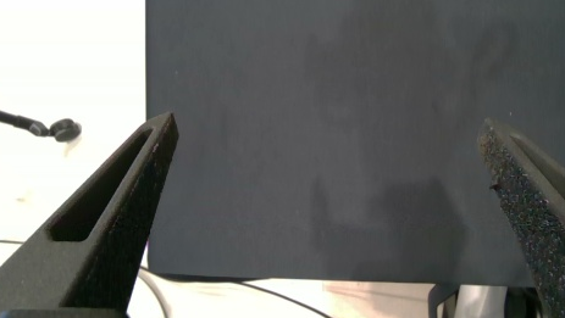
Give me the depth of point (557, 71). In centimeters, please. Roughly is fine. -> 31
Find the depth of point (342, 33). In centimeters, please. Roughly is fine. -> 36
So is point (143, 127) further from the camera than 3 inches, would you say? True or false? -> True
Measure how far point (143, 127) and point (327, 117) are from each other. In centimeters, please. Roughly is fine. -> 26
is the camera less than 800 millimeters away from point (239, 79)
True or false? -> True
